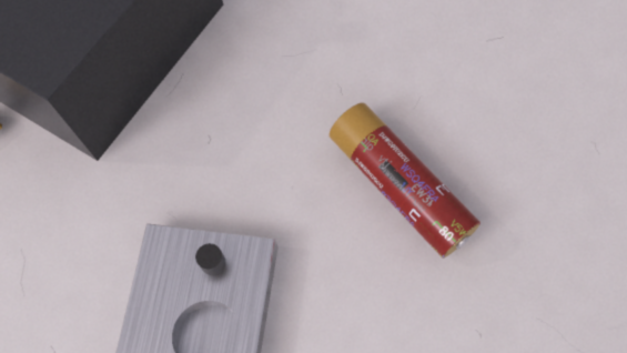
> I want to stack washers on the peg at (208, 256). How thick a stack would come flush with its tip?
1.0 centimeters
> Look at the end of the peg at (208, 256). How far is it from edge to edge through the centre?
1.0 centimeters
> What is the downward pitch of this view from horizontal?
68°
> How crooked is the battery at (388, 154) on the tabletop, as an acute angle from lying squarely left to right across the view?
50°
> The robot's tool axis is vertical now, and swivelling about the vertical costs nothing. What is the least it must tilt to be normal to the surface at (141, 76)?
90°
